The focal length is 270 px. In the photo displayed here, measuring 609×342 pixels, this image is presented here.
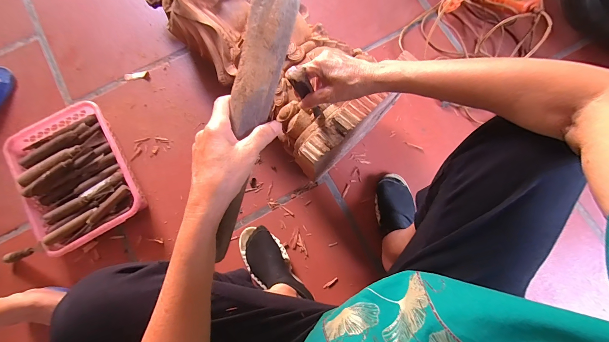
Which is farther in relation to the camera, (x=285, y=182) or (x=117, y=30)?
(x=117, y=30)

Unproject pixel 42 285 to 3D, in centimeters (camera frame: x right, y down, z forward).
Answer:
(-63.4, 27.7, 65.7)

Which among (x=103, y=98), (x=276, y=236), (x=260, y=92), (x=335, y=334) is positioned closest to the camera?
(x=335, y=334)

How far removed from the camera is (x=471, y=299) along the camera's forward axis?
0.718 ft

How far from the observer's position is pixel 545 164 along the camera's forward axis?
10.85 inches

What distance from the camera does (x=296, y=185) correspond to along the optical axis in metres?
0.704

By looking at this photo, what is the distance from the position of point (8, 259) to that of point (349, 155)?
857 millimetres

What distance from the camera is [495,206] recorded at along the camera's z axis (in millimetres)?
317

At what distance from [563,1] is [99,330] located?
1.104 m

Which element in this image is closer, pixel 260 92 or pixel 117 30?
pixel 260 92

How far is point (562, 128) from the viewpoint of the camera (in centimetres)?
25.8

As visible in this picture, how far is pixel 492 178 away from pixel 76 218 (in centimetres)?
79.8

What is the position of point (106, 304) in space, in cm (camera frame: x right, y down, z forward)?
(-21.2, 14.3, 29.1)

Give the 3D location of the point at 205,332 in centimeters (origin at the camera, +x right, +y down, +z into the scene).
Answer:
(-10.4, 17.0, 28.6)

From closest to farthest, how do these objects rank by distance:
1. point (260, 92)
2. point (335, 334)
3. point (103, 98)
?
point (335, 334) → point (260, 92) → point (103, 98)

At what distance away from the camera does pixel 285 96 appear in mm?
545

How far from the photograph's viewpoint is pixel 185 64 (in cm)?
76.1

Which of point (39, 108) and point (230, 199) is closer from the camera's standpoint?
point (230, 199)

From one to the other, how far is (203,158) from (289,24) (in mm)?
179

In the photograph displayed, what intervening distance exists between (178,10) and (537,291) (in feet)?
3.603

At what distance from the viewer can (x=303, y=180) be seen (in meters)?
0.707

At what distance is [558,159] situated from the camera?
267 mm

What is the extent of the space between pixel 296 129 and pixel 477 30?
629 millimetres
